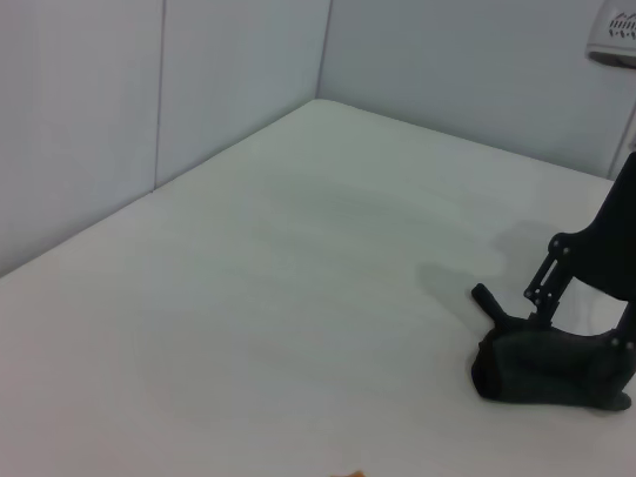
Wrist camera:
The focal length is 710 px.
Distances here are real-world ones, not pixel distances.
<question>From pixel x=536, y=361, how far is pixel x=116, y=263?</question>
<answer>32 cm</answer>
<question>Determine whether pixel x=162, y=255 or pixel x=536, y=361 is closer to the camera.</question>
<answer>pixel x=536, y=361</answer>
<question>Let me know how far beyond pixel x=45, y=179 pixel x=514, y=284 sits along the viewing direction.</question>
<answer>10 cm</answer>
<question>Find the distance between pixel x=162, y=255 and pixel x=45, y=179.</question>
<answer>11 cm</answer>
